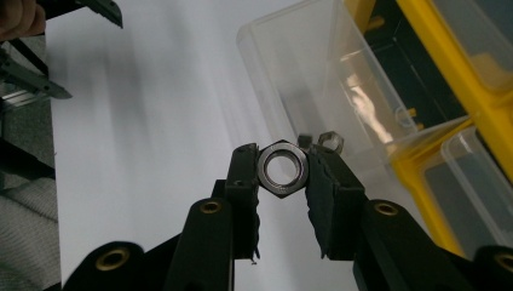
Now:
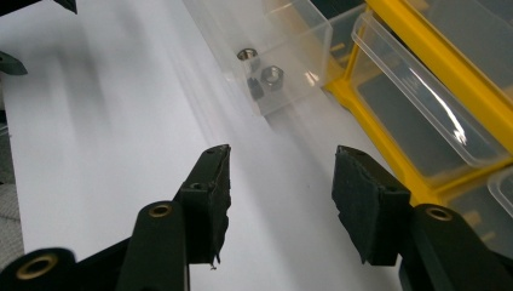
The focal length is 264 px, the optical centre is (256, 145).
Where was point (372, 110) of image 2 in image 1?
[438, 207]
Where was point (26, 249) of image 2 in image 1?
[61, 275]
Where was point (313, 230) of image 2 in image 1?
out of view
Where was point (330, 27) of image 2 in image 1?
[417, 134]
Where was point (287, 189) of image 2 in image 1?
[326, 270]
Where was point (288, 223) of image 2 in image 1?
out of view
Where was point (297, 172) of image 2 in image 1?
hidden
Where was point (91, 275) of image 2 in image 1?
on the gripper
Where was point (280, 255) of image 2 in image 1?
out of view
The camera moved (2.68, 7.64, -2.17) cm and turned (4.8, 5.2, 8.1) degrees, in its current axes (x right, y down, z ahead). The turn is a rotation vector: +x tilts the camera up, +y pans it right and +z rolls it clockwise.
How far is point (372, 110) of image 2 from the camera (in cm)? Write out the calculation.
Match in image 1: (438, 207)
Lens distortion: small
With the camera's turn undone = (438, 207) rotated by (-4.8, -5.2, -8.1) degrees = (416, 203)
Parallax in y = 203 - 110 = 93 px
Pixels from centre = 203 - 145 = 58 px
Depth = (focal length · move down - pixels from centre · move ahead) / parallax = (264 · 7.64 - 58 · (-2.17)) / 93 = (2016.96 - (-125.86)) / 93 = 2142.82 / 93 = 23.0 cm
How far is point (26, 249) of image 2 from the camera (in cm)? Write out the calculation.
Match in image 1: (61, 275)
Lens distortion: small
With the camera's turn undone = (61, 275) rotated by (-4.8, -5.2, -8.1) degrees = (34, 347)
Parallax in y = 347 - 249 = 98 px
Pixels from centre = 347 - 145 = 202 px
Depth = (focal length · move down - pixels from centre · move ahead) / parallax = (264 · 7.64 - 202 · (-2.17)) / 98 = (2016.96 - (-438.34)) / 98 = 2455.3 / 98 = 25.1 cm
